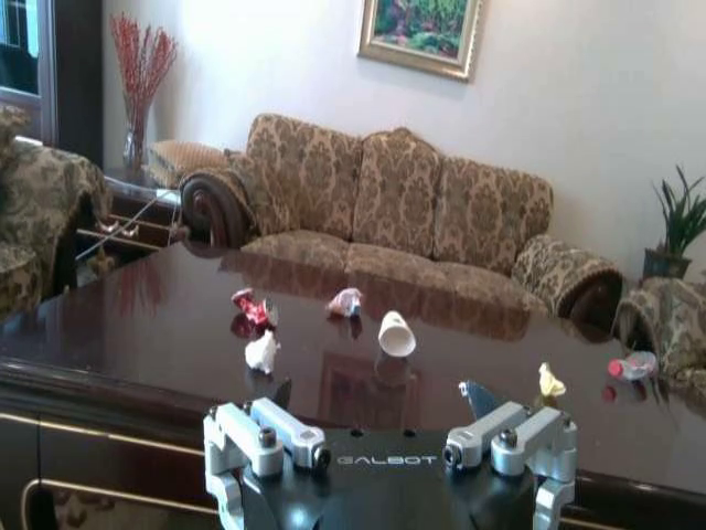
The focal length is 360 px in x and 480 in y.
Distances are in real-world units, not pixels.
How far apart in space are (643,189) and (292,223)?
2.59m

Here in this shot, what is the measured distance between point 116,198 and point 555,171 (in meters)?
2.87

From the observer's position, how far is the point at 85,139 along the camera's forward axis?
2.51m

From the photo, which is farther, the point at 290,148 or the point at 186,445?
the point at 290,148

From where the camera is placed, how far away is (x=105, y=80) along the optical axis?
2.61 m

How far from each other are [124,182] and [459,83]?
225.8 cm

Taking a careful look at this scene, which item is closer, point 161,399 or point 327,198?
point 161,399

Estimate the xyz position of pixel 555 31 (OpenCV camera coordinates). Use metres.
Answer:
(1.391, -1.263, 2.497)

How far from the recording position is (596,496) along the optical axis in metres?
0.63

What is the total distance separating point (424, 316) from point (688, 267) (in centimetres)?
248.2

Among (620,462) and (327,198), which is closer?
(620,462)

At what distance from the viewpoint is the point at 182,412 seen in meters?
0.60

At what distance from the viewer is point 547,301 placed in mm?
1885

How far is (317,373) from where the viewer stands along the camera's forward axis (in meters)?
0.72

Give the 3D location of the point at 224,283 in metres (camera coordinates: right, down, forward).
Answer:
(-0.395, 0.027, 1.060)

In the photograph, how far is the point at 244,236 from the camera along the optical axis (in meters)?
1.87

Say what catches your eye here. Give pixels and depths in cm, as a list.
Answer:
- tabletop [132,320]: 76.3 cm
- white cup [395,335]: 85.9 cm
- small yellowish scrap [551,382]: 83.0 cm
- red-and-white wrapper [252,309]: 87.1 cm
- red label [631,367]: 99.2 cm
- crumpled white paper [264,352]: 68.2 cm

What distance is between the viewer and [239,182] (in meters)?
1.93
